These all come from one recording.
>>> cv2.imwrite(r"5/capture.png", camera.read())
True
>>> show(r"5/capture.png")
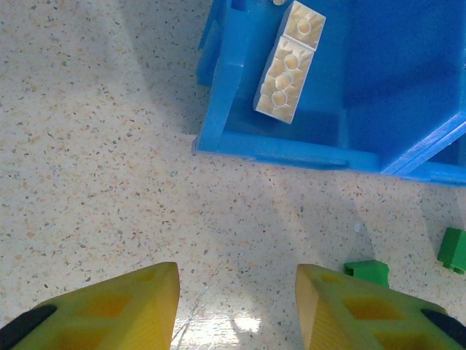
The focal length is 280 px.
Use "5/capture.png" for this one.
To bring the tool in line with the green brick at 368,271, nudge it right.
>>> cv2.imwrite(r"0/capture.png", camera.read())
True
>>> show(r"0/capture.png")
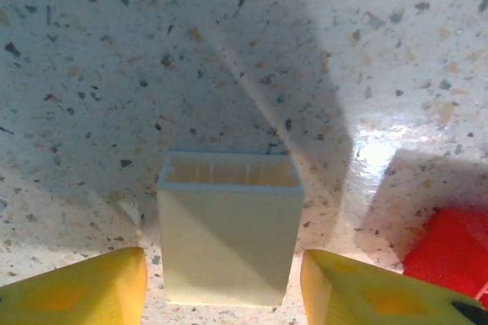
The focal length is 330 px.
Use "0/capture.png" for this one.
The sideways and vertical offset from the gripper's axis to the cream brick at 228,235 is 0 centimetres right and 2 centimetres up.
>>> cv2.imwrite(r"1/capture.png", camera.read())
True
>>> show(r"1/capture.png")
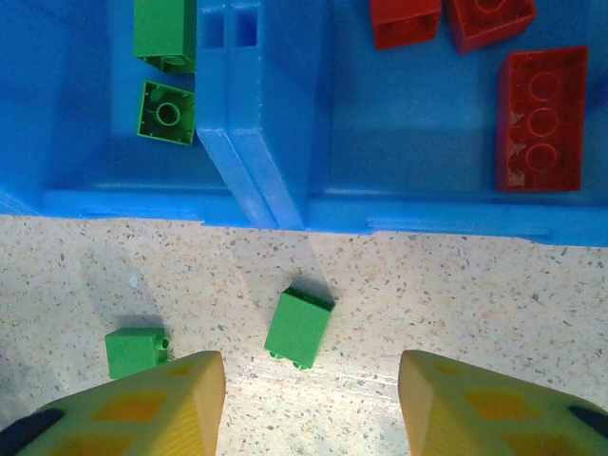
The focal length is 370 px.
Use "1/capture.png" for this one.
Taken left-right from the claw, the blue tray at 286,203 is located 1 centimetre left.
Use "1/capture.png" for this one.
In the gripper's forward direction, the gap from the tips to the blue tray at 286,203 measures 7 centimetres.
